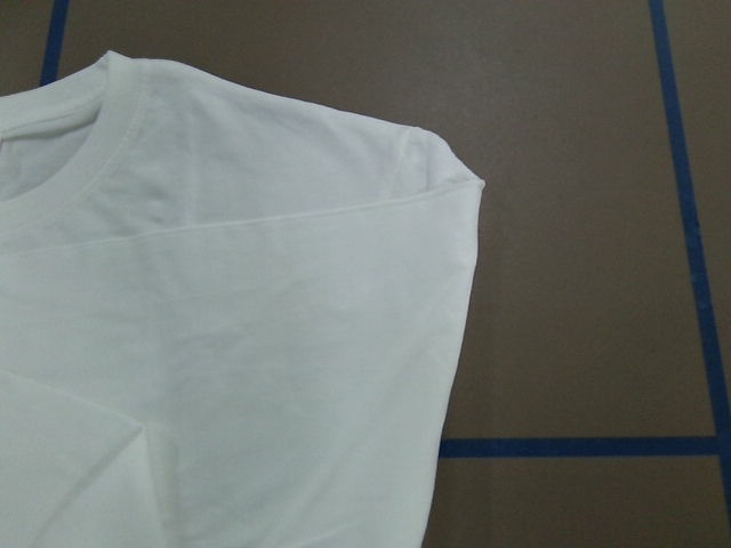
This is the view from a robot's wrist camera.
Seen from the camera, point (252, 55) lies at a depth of 34.3 centimeters.
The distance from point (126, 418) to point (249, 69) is 22.3 centimeters.
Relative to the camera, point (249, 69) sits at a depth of 34.0 centimeters.
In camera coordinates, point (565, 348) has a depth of 29.8 centimeters.
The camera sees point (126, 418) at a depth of 28.2 centimeters.
